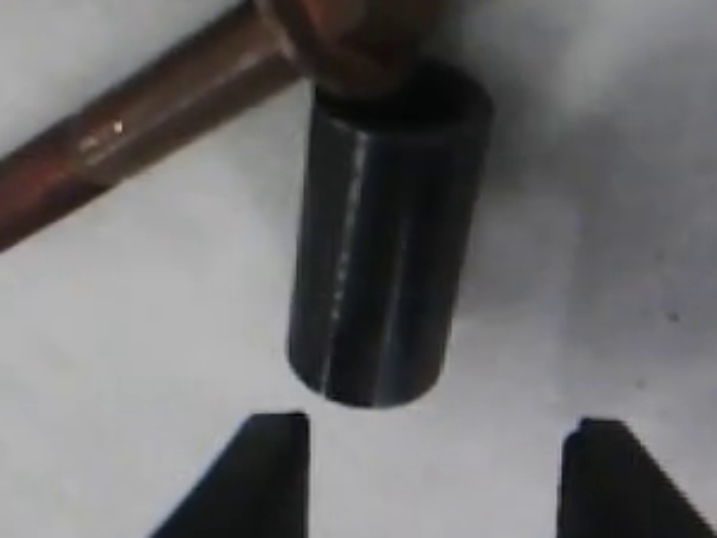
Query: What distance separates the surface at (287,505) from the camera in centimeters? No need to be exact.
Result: Roughly 10 cm
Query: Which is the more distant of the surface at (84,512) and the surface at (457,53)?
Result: The surface at (84,512)
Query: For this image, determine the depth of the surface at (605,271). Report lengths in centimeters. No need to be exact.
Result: Roughly 13 cm
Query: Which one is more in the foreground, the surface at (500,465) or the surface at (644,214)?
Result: The surface at (644,214)
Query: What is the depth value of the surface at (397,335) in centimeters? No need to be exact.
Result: Roughly 12 cm
